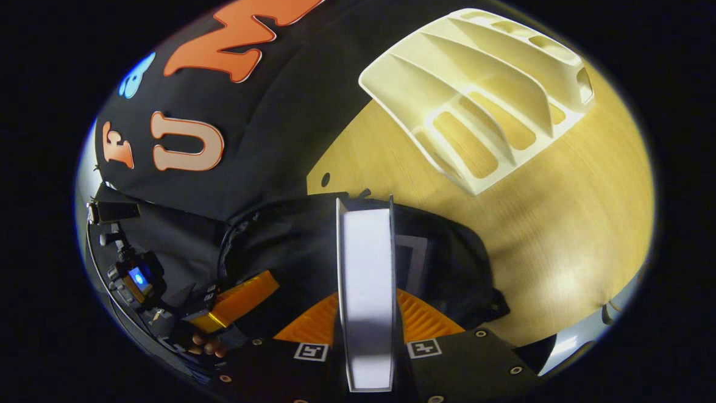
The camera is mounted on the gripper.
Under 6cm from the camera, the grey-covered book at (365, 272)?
no
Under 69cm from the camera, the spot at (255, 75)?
yes
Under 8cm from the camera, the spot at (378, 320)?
no
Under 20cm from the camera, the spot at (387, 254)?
yes
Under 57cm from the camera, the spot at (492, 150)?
yes
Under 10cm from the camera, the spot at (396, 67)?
no
